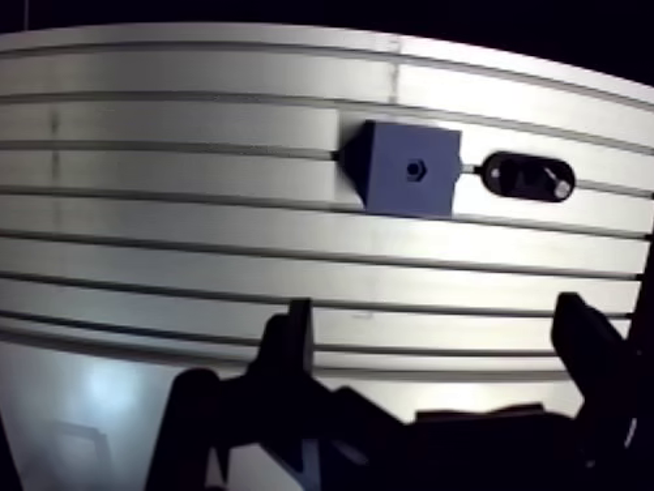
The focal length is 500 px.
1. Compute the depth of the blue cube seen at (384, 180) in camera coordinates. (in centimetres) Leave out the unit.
41.1
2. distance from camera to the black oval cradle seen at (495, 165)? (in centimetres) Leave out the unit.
47.0
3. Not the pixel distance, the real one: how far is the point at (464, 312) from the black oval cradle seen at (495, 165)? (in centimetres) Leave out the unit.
16.2
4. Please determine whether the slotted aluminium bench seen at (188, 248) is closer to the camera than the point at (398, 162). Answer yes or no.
No.
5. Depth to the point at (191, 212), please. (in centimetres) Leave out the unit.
48.5
